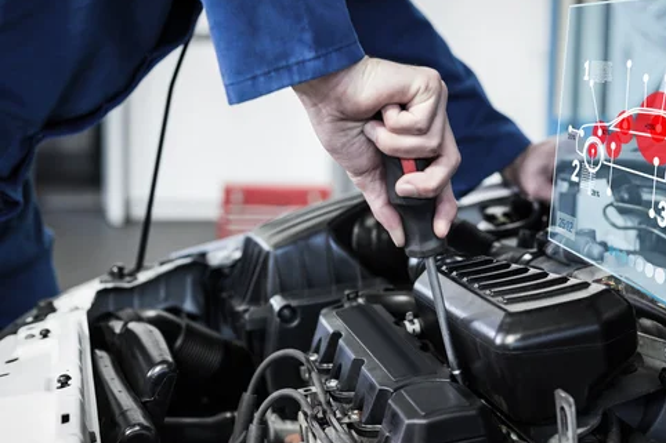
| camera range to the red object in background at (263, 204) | 445 cm. |
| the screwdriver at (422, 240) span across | 4 cm. |
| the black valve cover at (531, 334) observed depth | 112 cm. |
